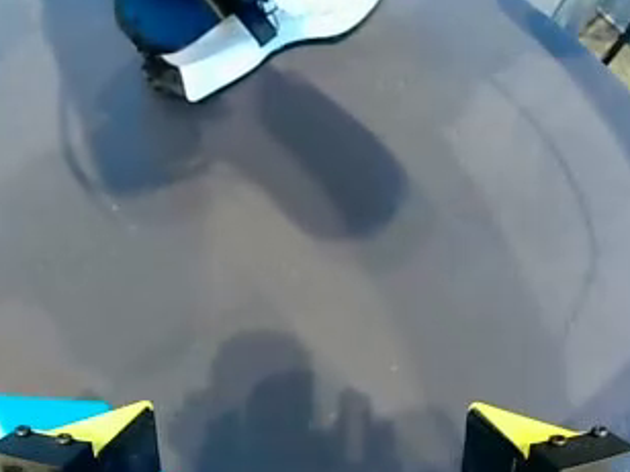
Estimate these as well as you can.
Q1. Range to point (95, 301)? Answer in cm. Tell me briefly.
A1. Along the camera's viewing axis, point (95, 301) is 29 cm out.

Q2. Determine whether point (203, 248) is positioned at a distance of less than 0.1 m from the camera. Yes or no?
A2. no

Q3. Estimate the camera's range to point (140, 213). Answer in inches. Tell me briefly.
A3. The z-distance from the camera to point (140, 213) is 13 in.

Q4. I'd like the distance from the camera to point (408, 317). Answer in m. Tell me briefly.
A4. From where the picture was taken, point (408, 317) is about 0.31 m away.

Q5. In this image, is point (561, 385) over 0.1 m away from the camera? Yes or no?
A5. yes

